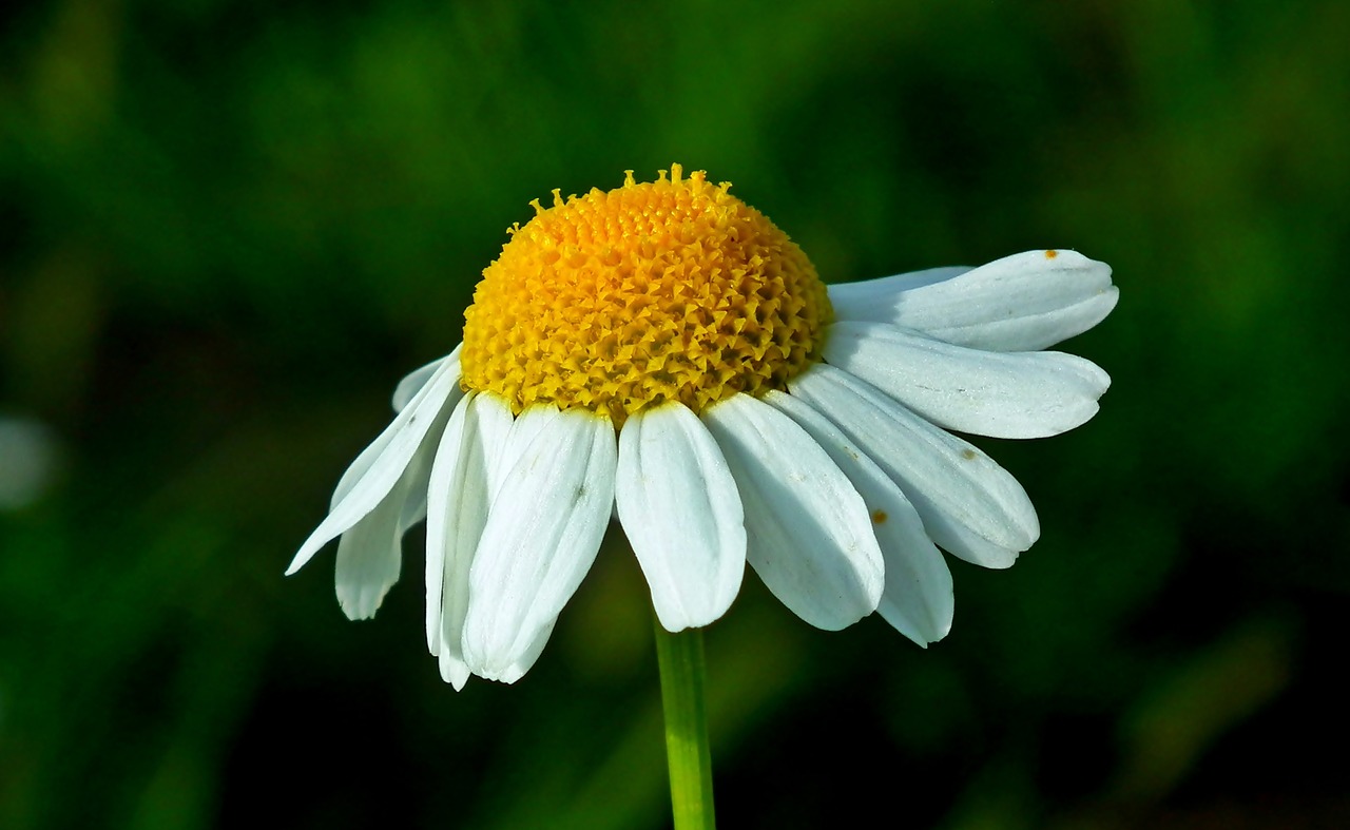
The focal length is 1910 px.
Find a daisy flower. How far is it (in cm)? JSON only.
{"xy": [713, 428], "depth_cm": 4.6}
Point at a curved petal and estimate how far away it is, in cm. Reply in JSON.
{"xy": [459, 520], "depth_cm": 4.7}
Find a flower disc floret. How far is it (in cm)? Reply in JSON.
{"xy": [644, 303], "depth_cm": 4.7}
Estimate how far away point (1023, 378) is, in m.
0.05
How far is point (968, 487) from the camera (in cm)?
4.5
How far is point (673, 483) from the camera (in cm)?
4.4
